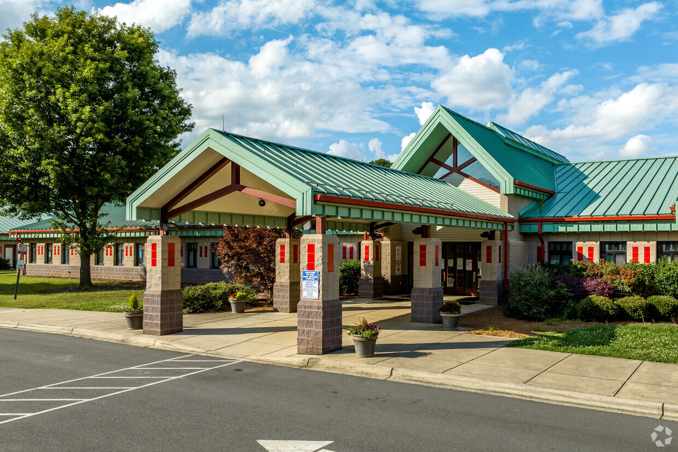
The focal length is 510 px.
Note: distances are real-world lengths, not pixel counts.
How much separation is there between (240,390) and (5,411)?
3642 millimetres

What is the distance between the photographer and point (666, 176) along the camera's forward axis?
70.5 ft

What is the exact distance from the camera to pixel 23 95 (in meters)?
25.9

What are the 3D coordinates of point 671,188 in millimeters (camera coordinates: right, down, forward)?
(13099, -1464, 20141)

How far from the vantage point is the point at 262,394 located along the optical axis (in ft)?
29.2

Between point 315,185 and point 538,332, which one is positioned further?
point 538,332

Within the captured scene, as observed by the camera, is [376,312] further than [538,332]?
Yes

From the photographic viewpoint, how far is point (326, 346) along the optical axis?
11.6 m

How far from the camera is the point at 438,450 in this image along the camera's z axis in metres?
6.39

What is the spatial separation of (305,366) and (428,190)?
339 inches

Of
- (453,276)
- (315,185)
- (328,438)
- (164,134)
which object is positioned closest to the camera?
(328,438)

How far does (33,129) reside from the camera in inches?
1006

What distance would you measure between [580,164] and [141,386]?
23471mm

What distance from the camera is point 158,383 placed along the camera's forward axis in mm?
9641

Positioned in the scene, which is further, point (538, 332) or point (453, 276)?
point (453, 276)

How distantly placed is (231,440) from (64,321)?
13.0m

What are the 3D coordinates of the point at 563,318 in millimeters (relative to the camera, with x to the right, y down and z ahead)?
(7161, 2941, 16281)

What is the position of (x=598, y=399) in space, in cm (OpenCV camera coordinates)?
(417, 278, 822)

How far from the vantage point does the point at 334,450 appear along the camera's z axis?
251 inches

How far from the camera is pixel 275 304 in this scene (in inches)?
766

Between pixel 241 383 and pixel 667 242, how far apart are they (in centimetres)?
1649

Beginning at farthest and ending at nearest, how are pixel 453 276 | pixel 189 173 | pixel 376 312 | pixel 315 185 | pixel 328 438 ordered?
pixel 453 276 > pixel 376 312 > pixel 189 173 > pixel 315 185 > pixel 328 438

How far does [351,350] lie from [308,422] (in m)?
4.68
